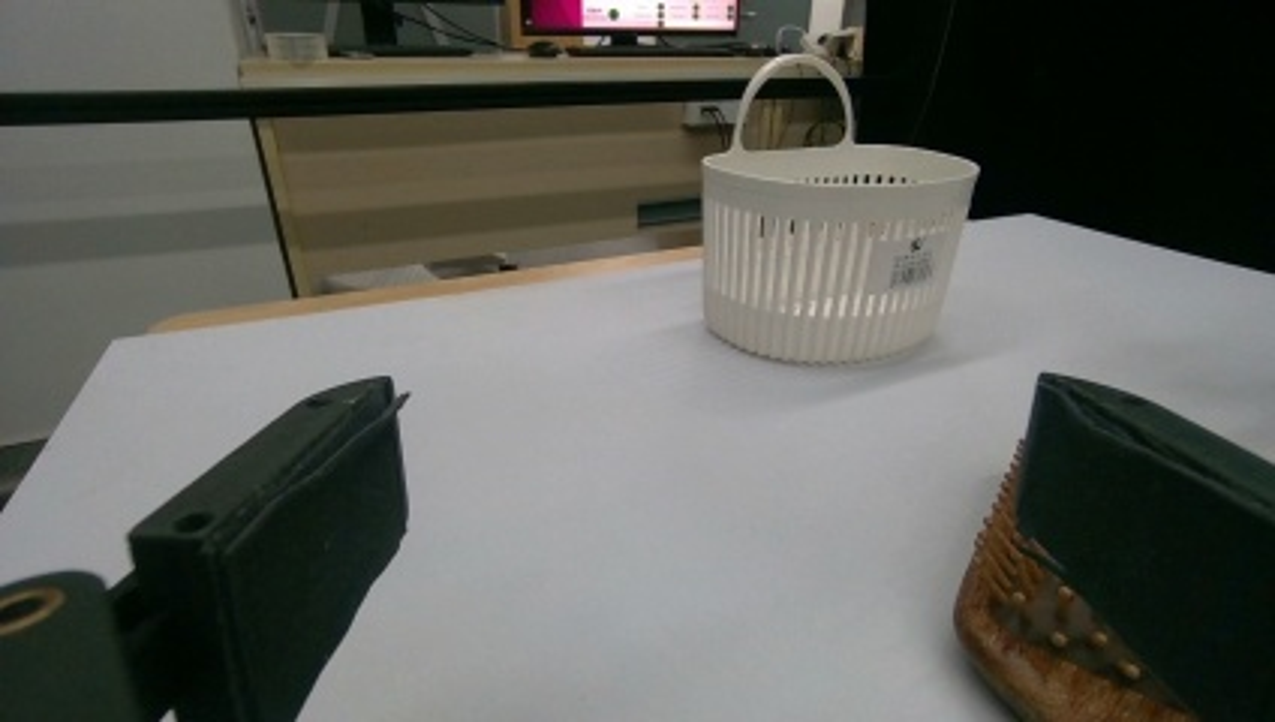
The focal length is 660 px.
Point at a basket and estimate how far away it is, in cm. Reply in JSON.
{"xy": [828, 272], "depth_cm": 33.6}
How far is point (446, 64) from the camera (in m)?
1.292
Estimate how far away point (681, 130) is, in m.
1.600
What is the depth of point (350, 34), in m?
1.746
